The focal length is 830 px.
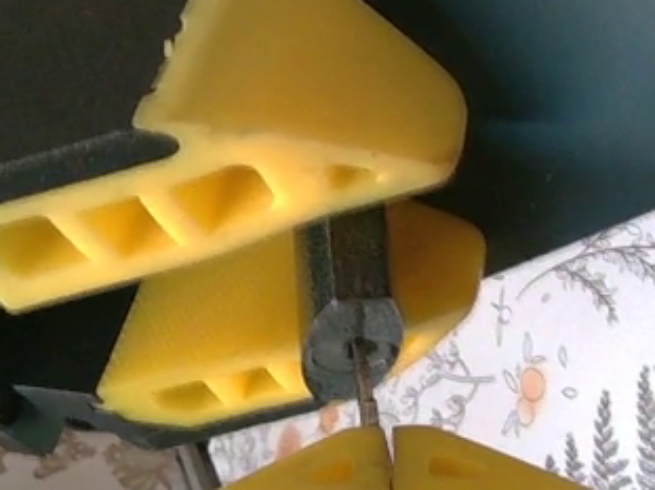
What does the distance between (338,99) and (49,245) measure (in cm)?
4.1

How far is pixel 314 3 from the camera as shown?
99 mm

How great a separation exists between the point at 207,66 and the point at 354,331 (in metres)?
0.04

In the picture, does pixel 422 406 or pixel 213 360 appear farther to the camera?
pixel 422 406

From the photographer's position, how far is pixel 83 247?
102 millimetres

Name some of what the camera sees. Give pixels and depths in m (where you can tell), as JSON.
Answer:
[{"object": "thin metal key", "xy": [369, 402]}, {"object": "dark padlock", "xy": [369, 308], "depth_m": 0.104}]

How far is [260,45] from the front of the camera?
0.306ft

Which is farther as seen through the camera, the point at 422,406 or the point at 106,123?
the point at 422,406

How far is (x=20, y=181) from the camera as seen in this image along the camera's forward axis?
3.58 inches

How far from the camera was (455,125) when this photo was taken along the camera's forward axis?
10.2 cm

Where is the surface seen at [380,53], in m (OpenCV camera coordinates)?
(0.007, -0.024, 0.100)

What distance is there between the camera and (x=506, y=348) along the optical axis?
0.30m

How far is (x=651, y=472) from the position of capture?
230 millimetres

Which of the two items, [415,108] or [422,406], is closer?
[415,108]

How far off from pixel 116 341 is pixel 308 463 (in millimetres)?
60

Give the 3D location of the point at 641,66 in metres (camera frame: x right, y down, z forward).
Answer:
(0.035, -0.020, 0.088)

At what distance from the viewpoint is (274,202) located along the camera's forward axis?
0.10m

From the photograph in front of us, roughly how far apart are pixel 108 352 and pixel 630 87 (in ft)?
0.29
